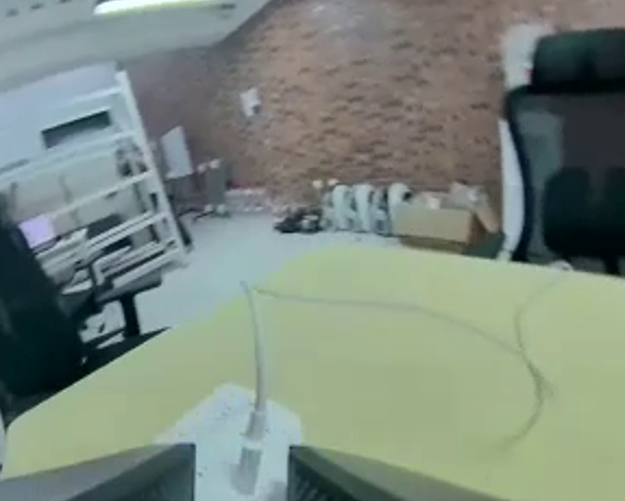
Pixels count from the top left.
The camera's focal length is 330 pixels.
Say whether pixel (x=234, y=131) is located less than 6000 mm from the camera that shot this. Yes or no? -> yes
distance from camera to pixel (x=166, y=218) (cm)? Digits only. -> 305
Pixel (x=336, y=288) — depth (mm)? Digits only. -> 475
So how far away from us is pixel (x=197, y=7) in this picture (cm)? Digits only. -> 328
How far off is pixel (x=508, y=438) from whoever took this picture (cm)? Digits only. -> 21
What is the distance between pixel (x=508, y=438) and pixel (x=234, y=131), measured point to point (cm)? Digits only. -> 471
